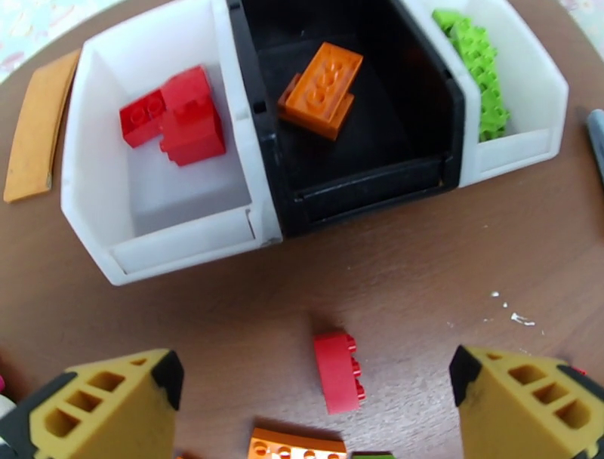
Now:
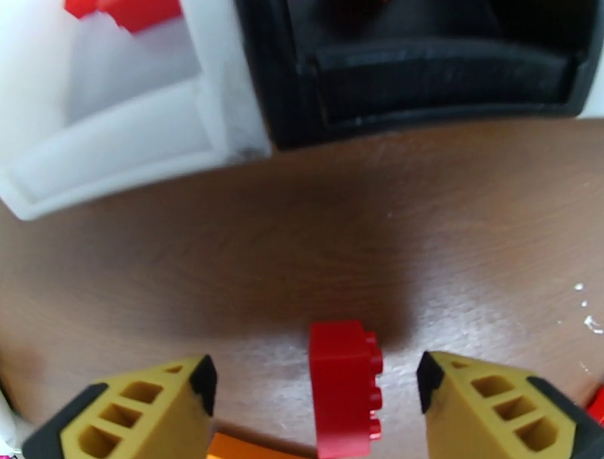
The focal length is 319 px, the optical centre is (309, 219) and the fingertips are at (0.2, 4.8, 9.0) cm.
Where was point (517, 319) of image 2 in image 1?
[447, 322]
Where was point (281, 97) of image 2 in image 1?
[288, 213]
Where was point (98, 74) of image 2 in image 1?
[156, 191]
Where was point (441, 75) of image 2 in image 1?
[361, 190]
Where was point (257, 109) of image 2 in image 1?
[277, 220]
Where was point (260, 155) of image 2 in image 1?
[277, 241]
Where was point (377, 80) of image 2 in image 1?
[330, 199]
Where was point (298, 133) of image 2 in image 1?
[295, 229]
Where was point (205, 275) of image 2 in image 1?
[245, 316]
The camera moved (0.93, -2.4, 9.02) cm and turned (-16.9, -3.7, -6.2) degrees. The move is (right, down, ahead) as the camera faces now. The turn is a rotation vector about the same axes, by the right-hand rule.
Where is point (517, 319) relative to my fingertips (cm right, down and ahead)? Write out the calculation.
Same point in image 1: (447, 322)
Lens distortion: small
Corrected for the turn = (447, 322) rotated by (16.9, 3.7, 6.2) degrees = (457, 241)
Shift in y = 241 − 319 = -78 px
Pixels from centre = 241 − 219 = 22 px
Depth = (focal length × move down − pixels from centre × move ahead) / shift = (319 × (-2.4) − 22 × 9.02) / (-78) = (-765.6 − 198.44) / (-78) = -964.04 / (-78) = 12.4 cm
Right of the camera ≈ 10.3 cm
Down from the camera ≈ 5.0 cm
From the fingertips = (right, down, depth) − fingertips = (10.3, 5.0, 12.4) − (0.2, 4.8, 9.0) = (10.1, 0.2, 3.4) cm
If I closed now, would that point be between the fingertips? no
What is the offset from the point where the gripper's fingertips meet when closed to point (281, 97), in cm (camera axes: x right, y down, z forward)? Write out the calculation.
Same point in image 1: (288, 213)
Lens distortion: small
Corrected for the turn = (288, 213) rotated by (16.9, 3.7, 6.2) degrees = (314, 115)
Shift in x = 314 − 281 = 33 px
Pixels from centre = 314 − 309 = 5 px
Depth = (focal length × move right − pixels from centre × move ahead) / shift = (319 × 0.93 − 5 × 9.02) / 33 = (296.67 − 45.1) / 33 = 251.57 / 33 = 7.6 cm
Right of the camera ≈ -0.7 cm
Down from the camera ≈ -3.1 cm
From the fingertips = (right, down, depth) − fingertips = (-0.7, -3.1, 7.6) − (0.2, 4.8, 9.0) = (-0.9, -7.9, -1.4) cm
If I closed now, would that point be between the fingertips? no
